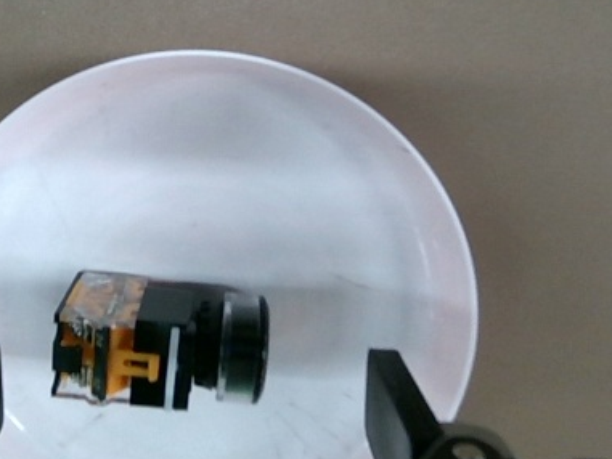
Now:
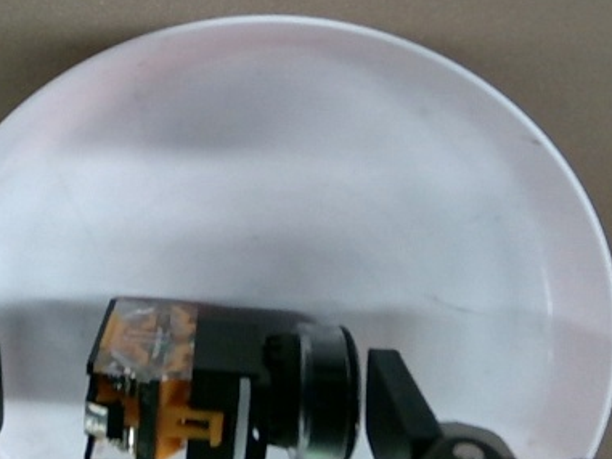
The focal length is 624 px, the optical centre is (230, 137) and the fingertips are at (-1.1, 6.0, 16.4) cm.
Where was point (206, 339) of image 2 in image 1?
[149, 300]
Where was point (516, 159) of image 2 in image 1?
[399, 167]
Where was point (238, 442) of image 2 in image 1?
[169, 377]
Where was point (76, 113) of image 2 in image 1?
[53, 122]
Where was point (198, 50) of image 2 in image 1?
[148, 75]
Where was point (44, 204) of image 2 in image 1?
[26, 194]
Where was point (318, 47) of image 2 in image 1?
[243, 75]
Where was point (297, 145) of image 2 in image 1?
[228, 152]
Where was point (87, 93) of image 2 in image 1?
[62, 107]
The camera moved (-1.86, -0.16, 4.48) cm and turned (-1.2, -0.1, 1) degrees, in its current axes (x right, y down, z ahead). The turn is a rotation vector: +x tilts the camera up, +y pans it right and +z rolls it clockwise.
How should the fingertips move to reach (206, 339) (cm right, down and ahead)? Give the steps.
In image 1: (149, 300)
Lens distortion: small
Corrected for the turn = (149, 300) rotated by (1.2, 0.1, -1) degrees = (153, 287)
Shift in x = 153 − 206 = -53 px
Pixels from centre = 153 − 230 = -77 px
Depth = (focal length × move right − pixels from centre × move ahead) ÷ shift = (624 × (-1.86) − (-77) × 4.48) ÷ (-53) = (-1160.64 − (-344.96)) ÷ (-53) = -815.68 ÷ (-53) = 15.4 cm
Right of the camera = (x − centre x) × depth ÷ focal length = (206 − 230) × 15.4 ÷ 624 = -0.6 cm
Down from the camera = (y − centre y) × depth ÷ focal length = (339 − 137) × 15.4 ÷ 624 = 5.0 cm
Offset = (right, down, depth) − fingertips = (-0.6, 5.0, 15.4) − (-1.1, 6.0, 16.4) = (0.5, -1.0, -1.0) cm
Is that point where the fingertips would close? maybe
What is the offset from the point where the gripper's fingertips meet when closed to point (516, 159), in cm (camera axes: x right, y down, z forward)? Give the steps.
In image 1: (399, 167)
Lens distortion: small
Corrected for the turn = (399, 167) rotated by (1.2, 0.1, -1) degrees = (400, 151)
Shift in x = 400 − 516 = -116 px
Pixels from centre = 400 − 230 = 170 px
Depth = (focal length × move right − pixels from centre × move ahead) ÷ shift = (624 × (-1.86) − 170 × 4.48) ÷ (-116) = (-1160.64 − 761.6) ÷ (-116) = -1922.24 ÷ (-116) = 16.6 cm
Right of the camera = (x − centre x) × depth ÷ focal length = (516 − 230) × 16.6 ÷ 624 = 7.6 cm
Down from the camera = (y − centre y) × depth ÷ focal length = (159 − 137) × 16.6 ÷ 624 = 0.6 cm
Offset = (right, down, depth) − fingertips = (7.6, 0.6, 16.6) − (-1.1, 6.0, 16.4) = (8.7, -5.4, 0.2) cm
Is that point where the fingertips would close? no
